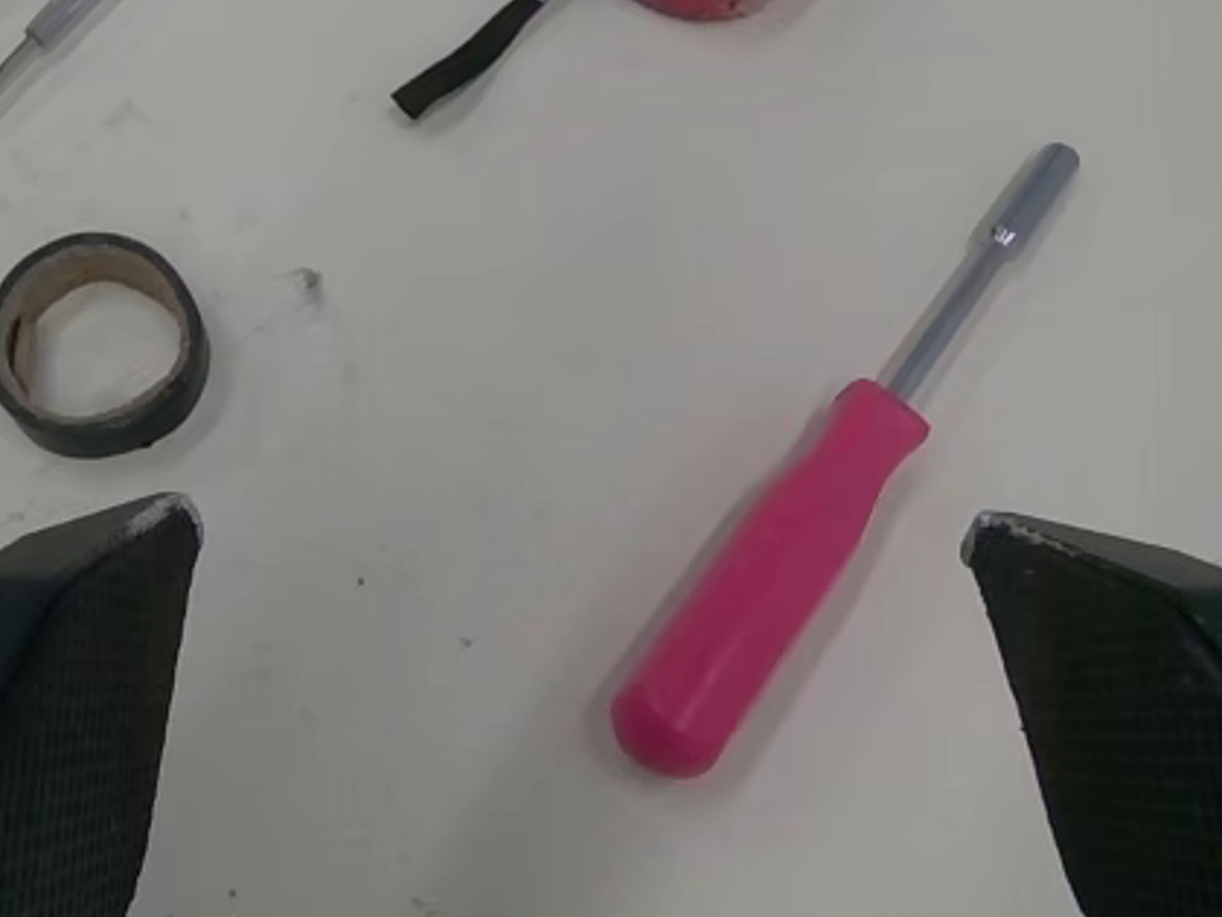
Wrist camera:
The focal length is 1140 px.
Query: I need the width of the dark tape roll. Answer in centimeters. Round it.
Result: Approximately 4 centimetres.
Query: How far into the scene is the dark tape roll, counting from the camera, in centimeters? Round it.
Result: Approximately 22 centimetres.
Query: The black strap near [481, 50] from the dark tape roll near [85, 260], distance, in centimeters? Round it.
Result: Approximately 10 centimetres.
